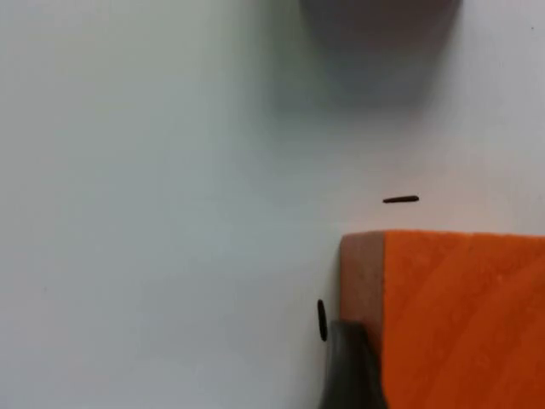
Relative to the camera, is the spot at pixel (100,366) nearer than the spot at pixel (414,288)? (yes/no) No
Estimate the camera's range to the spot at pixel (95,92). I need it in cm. It's about 14.8 centimeters away.
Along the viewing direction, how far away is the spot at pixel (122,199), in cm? Its depth is about 14.7 centimeters.
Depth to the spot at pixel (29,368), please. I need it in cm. It's about 14.4 centimeters away.
